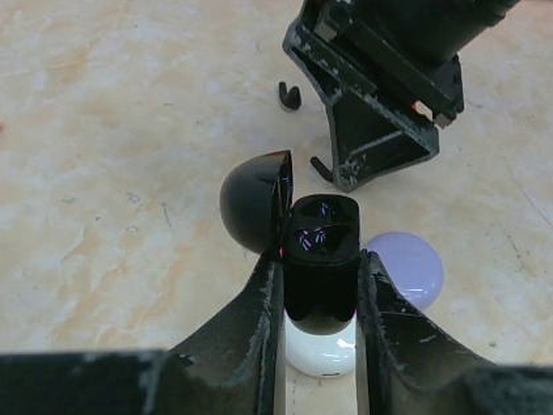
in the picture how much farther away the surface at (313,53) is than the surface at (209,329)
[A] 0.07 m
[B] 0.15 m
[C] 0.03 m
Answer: B
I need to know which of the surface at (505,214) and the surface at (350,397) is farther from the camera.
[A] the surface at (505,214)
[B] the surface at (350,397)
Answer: A
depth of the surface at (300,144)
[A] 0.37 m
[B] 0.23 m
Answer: A
